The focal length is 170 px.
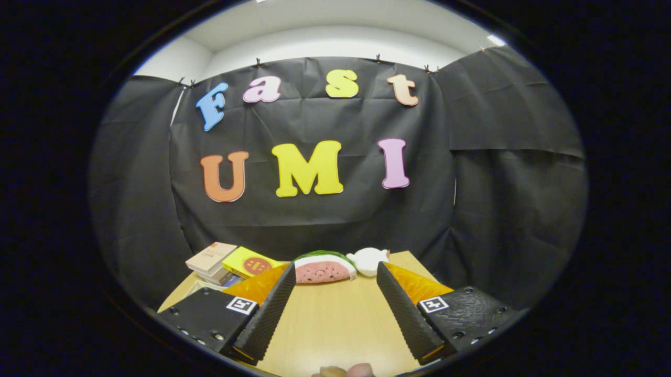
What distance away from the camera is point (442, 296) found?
2.59 inches

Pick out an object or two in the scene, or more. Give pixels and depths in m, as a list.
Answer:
- white plush toy (368,260): 0.627 m
- watermelon-slice toy (320,267): 0.589 m

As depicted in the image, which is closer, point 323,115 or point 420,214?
point 323,115

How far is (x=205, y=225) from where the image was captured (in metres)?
0.802

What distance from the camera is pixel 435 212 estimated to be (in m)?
0.922

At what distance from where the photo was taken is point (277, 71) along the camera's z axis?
2.450 ft

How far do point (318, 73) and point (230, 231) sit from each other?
1224 millimetres

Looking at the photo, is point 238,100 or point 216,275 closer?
point 216,275

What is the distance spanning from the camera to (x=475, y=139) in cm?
64.7

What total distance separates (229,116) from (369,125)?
2.745 feet

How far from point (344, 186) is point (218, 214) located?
776 mm

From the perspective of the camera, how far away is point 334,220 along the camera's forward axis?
2.907 ft

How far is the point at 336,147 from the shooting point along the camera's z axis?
2.774 ft

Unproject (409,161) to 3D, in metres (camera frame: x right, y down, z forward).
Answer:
(0.385, -0.194, 0.874)

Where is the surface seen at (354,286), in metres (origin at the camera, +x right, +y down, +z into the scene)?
(0.055, 0.441, 0.576)

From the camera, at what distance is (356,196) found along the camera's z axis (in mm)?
881

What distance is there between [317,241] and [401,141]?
2.570 ft
